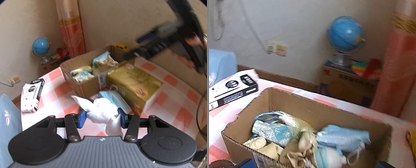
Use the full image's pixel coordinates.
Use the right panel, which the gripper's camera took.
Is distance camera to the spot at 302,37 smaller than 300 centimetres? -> Yes.
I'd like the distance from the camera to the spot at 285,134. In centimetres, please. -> I'd estimate 29.7 centimetres.
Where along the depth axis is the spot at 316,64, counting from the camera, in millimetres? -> 1333 millimetres or so.
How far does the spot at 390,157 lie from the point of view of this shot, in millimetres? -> Somewhere near 304 millimetres.
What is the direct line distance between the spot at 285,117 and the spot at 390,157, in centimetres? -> It comes to 20.7 centimetres.
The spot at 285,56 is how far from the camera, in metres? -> Estimated at 1.401 metres.
